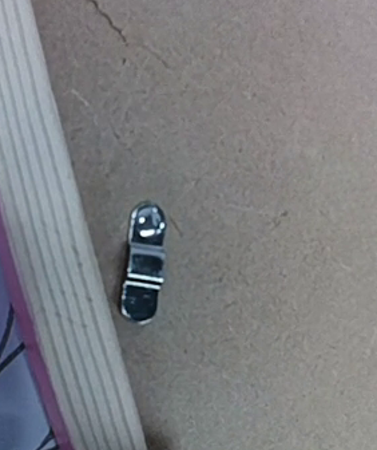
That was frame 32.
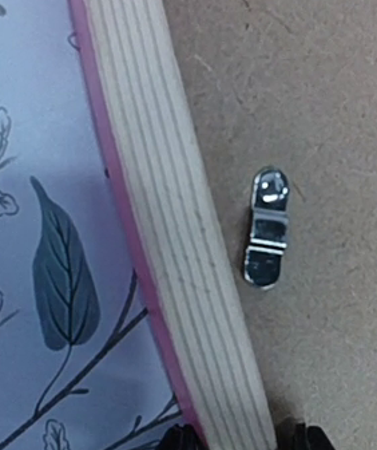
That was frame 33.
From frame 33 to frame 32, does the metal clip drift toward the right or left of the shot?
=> Left.
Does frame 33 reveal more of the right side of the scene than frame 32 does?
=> No.
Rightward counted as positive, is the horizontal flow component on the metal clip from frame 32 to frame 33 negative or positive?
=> Positive.
